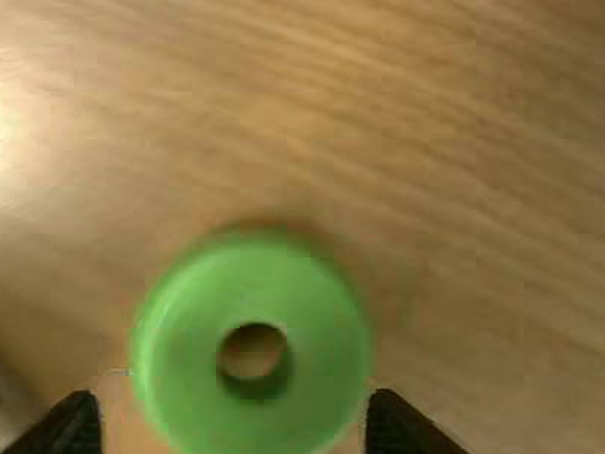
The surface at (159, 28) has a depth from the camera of 12.6cm.
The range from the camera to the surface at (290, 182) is 13.9cm.
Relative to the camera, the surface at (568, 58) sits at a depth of 14.1cm.
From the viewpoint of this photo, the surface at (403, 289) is 14.9cm away.
